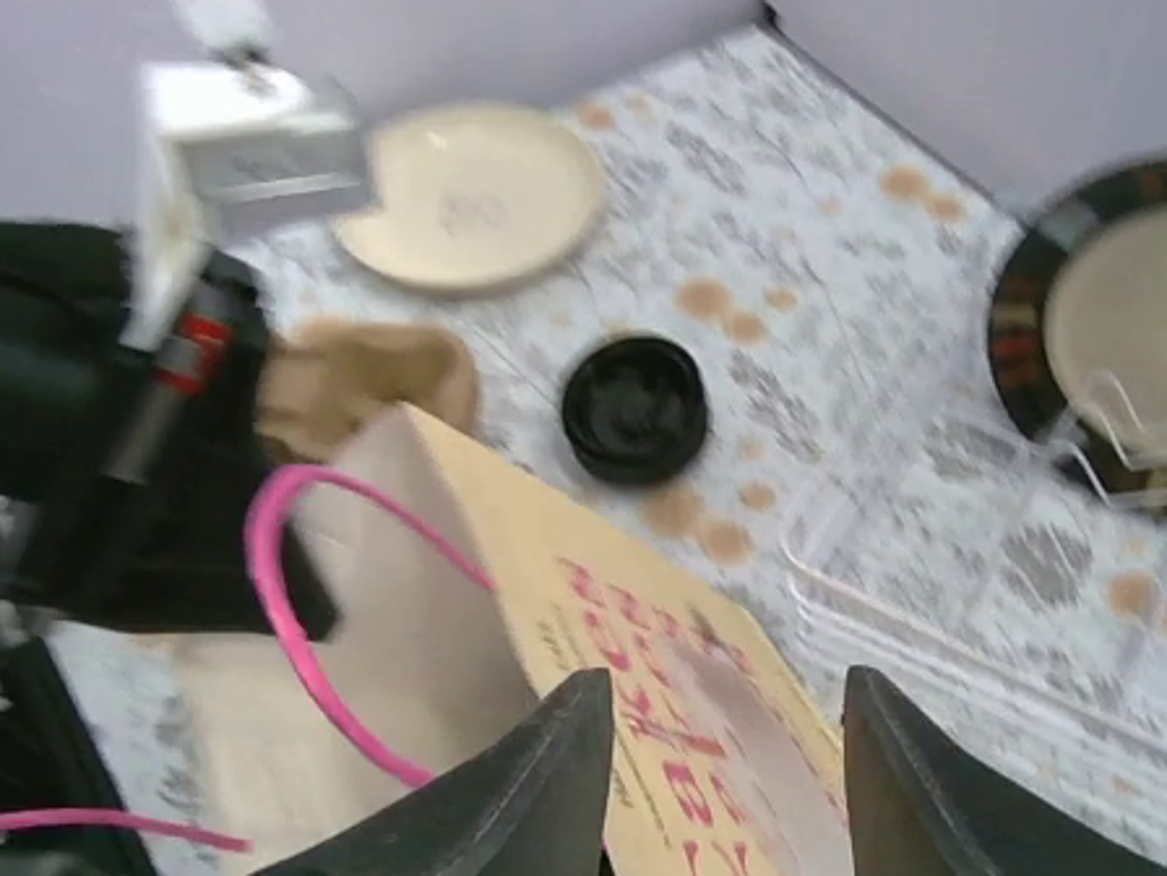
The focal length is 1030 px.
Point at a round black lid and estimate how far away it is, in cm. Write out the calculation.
Position in the image: (634, 402)
Opposite edges: (635, 335), (635, 483)
Apparent size = 483 − 335 = 148 px
Real size ≈ 9.5 cm
Depth = focal length × real size / apparent size = 1030 × 9.5 / 148 = 66.1 cm
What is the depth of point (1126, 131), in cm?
69.5
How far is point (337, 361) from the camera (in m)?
0.615
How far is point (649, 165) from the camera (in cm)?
80.3
